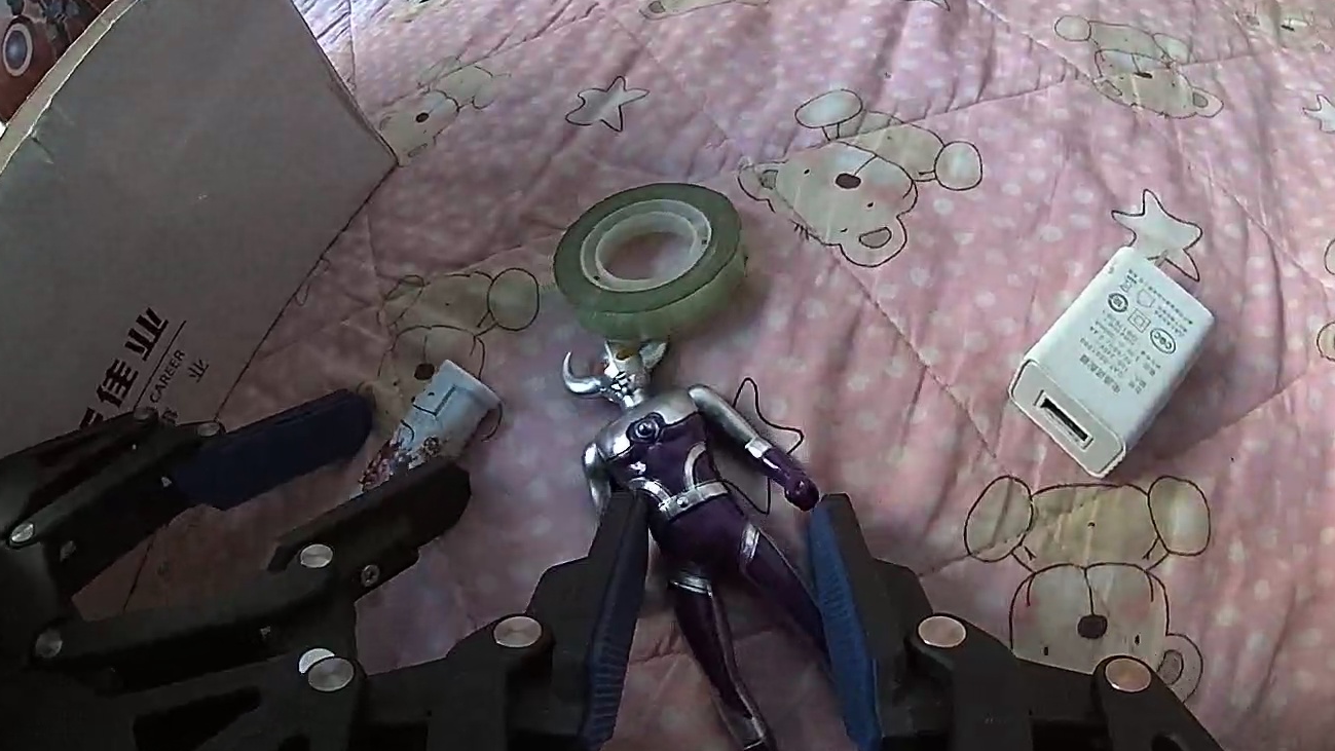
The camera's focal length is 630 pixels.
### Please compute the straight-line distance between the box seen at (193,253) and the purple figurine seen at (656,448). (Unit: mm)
~161 mm

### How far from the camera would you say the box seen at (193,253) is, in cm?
~14.4 cm

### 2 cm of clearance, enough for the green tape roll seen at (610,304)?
no

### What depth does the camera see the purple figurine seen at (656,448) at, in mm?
~129 mm

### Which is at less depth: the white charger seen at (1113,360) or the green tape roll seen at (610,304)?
the white charger

